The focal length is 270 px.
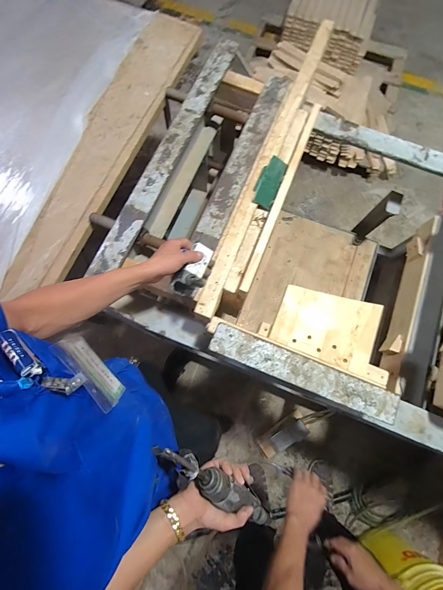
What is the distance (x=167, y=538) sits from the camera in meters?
0.408

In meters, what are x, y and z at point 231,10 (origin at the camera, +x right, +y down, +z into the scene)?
(0.075, -2.134, 2.042)

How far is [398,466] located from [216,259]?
4.242 ft

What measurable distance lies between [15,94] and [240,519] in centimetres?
124.6

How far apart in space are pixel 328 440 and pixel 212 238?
45.31 inches

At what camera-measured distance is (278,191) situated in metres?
0.647

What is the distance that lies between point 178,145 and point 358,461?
146.2 cm

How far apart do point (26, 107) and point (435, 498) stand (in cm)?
209.0

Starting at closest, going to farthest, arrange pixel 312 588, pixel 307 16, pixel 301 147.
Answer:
pixel 301 147 → pixel 312 588 → pixel 307 16

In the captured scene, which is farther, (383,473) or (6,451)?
(383,473)

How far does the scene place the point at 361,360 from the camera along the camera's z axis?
585 mm

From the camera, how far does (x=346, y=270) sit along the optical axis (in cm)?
123.4

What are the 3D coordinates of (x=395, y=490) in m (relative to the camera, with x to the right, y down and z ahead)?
(0.760, 0.858, 1.192)

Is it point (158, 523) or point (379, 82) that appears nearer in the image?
point (158, 523)

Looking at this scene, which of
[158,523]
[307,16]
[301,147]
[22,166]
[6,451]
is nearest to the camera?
[6,451]

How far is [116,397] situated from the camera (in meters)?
0.350

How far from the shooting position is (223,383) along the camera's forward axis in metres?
1.357

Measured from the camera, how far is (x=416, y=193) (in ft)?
5.318

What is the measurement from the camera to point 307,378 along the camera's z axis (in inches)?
21.98

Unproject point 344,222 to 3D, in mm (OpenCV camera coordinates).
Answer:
(685, -405, 1516)

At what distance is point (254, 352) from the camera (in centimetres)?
56.7

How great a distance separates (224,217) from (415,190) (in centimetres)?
157.6
